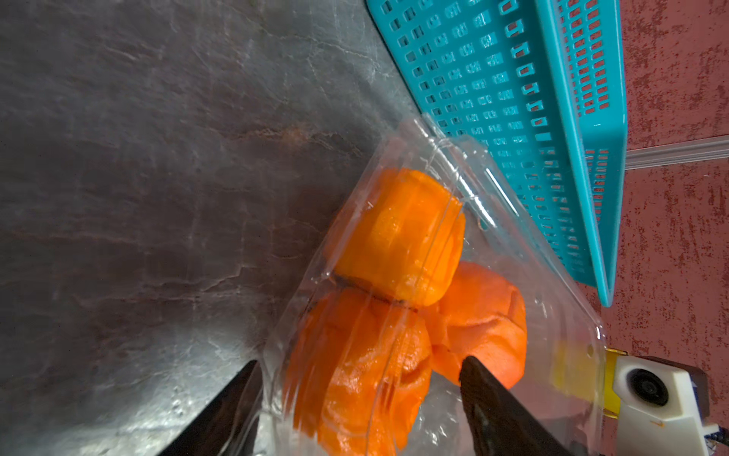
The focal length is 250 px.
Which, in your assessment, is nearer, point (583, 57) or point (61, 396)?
point (61, 396)

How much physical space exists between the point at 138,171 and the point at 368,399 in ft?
0.42

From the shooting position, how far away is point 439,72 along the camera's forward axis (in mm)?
174

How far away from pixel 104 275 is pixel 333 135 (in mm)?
127

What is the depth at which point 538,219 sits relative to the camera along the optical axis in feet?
0.70

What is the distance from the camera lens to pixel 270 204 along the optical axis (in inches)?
5.40

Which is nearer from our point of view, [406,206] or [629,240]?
[406,206]

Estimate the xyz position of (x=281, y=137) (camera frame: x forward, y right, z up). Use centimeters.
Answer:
(14.1, -4.4, 4.6)

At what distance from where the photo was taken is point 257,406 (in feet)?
0.30

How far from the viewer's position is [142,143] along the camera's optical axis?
103 millimetres

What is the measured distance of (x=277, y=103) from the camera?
0.14m

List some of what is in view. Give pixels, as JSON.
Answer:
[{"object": "container wall", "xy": [474, 189]}]

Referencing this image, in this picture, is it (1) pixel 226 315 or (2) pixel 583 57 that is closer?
(1) pixel 226 315

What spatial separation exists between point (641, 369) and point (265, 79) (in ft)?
1.05

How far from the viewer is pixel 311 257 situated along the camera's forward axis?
6.03 inches

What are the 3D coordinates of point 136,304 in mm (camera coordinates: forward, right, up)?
(102, -90, -29)

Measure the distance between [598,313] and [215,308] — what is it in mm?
800

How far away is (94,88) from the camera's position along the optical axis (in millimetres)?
94
